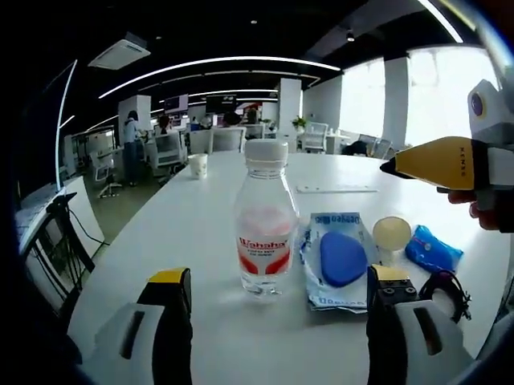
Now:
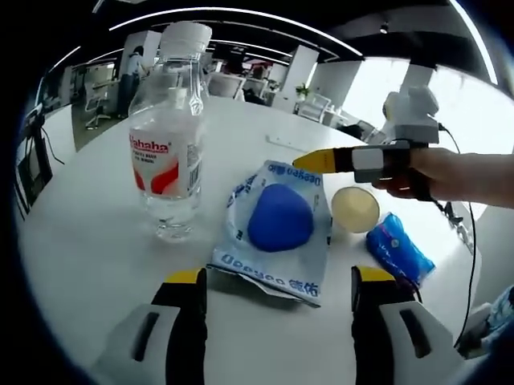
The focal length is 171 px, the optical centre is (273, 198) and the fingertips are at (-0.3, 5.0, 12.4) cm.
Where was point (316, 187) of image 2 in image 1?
[357, 225]
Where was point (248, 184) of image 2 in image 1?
[308, 240]
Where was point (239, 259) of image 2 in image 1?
[329, 298]
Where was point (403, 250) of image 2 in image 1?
[435, 250]
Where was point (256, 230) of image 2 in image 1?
[330, 274]
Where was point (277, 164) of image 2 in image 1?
[322, 215]
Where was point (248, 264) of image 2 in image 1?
[336, 299]
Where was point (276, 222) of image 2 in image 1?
[341, 263]
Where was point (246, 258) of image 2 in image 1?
[332, 296]
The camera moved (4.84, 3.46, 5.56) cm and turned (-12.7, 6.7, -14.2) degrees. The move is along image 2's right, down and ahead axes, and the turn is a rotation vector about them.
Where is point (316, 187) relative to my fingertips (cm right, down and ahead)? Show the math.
Same point in image 1: (357, 225)
Lens distortion: too large to triangulate
Depth ≈ 26.3 cm
Right of the camera ≈ 6.8 cm
Down from the camera ≈ -1.7 cm
From the fingertips = (right, down, depth) - fingertips = (6.8, -1.7, 26.3) - (-0.3, 5.0, 12.4) = (7.1, -6.7, 13.9) cm
Between the fingers? no
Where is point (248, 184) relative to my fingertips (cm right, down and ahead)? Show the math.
Same point in image 1: (308, 240)
Lens distortion: small
Without the rotation = (308, 240) rotated by (12.7, -6.7, 14.2) degrees = (281, 206)
Shift in x = 281 - 248 = 33 px
Pixels from centre = 281 - 273 = 8 px
Depth = (focal length · move right - pixels from centre · move ahead) / shift = (171 · 4.84 - 8 · 5.56) / 33 = (827.64 - 44.48) / 33 = 783.16 / 33 = 23.7 cm
Right of the camera = (x - centre x) · depth / focal length = (248 - 273) · 23.7 / 171 = -3.5 cm
Down from the camera = (y - centre y) · depth / focal length = (184 - 198) · 23.7 / 171 = -1.9 cm
From the fingertips = (right, down, depth) - fingertips = (-3.5, -1.9, 23.7) - (-0.3, 5.0, 12.4) = (-3.2, -6.9, 11.3) cm
Between the fingers? no
